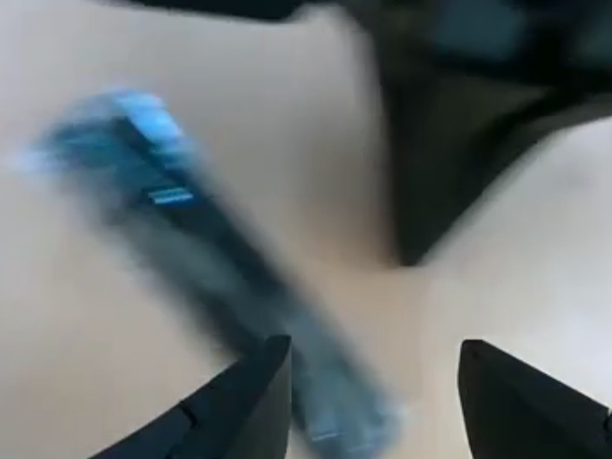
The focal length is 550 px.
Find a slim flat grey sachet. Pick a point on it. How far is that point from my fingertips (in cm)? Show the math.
Where the fingertips would meet: pixel (374, 361), depth ≈ 11.0 cm
Slim flat grey sachet: pixel (220, 287), depth ≈ 15.3 cm
Forward = object depth − fingertip depth = 15.3 − 11.0 = 4.3 cm
Right of the fingertips ≈ -3.9 cm
Down from the fingertips ≈ -1.3 cm
Total distance = √(forward² + right² + down²) = √(4.3² + (-3.9)² + (-1.3)²) = 5.9 cm
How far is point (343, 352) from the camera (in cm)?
16.2
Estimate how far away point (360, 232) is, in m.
0.173
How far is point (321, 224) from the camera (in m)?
0.169
